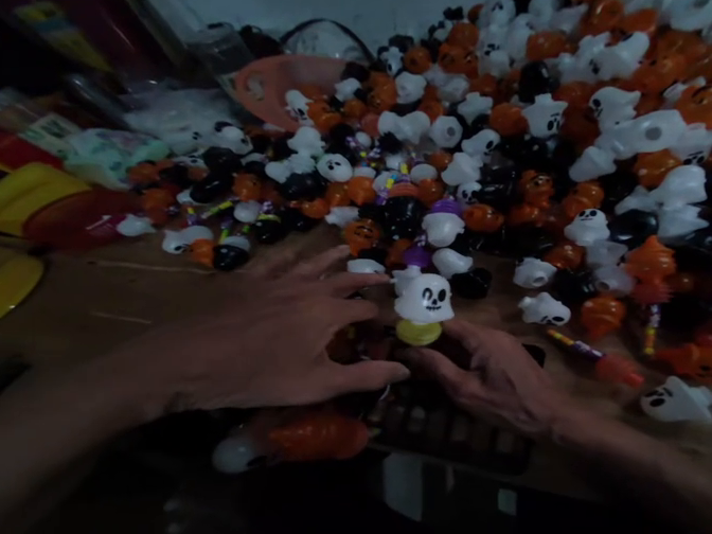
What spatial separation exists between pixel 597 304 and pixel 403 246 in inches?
7.98

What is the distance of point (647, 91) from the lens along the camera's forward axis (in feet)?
0.901

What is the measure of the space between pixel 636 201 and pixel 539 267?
0.117 metres

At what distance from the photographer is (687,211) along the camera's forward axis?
230 millimetres

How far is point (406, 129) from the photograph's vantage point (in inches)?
15.78

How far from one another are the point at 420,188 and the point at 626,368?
0.302 meters

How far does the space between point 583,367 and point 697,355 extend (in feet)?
0.261

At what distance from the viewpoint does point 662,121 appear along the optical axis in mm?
237

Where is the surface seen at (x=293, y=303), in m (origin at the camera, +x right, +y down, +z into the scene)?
(-0.030, 0.025, 0.180)

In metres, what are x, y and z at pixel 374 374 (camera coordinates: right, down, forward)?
(0.009, 0.074, 0.171)

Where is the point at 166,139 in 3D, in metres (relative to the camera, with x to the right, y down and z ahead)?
(-0.351, -0.321, 0.804)

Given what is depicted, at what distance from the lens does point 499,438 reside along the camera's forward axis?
0.223 meters

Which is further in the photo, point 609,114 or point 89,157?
point 89,157

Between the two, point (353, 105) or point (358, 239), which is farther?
point (353, 105)

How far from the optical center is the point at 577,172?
298mm

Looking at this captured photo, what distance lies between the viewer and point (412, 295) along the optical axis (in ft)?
0.671

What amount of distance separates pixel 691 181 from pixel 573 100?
15.6 centimetres

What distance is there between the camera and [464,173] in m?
0.335

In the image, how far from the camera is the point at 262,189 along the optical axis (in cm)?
49.5

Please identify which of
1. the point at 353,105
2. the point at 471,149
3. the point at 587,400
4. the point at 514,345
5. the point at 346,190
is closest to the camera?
the point at 514,345

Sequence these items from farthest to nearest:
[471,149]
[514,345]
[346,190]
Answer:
1. [346,190]
2. [471,149]
3. [514,345]

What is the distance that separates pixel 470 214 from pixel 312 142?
24.0 cm

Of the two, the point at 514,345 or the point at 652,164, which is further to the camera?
the point at 652,164
